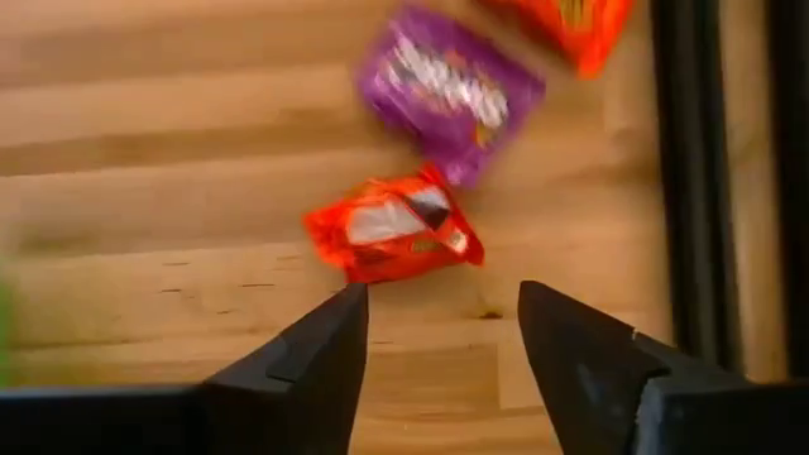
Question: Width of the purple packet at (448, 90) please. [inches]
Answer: 3

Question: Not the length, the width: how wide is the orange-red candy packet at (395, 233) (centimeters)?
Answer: 5

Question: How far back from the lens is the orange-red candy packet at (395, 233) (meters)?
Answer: 0.18

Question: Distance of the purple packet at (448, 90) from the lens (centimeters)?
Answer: 19

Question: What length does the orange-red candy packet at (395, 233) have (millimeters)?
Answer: 67

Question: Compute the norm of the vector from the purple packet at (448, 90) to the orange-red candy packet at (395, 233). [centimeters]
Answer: 7

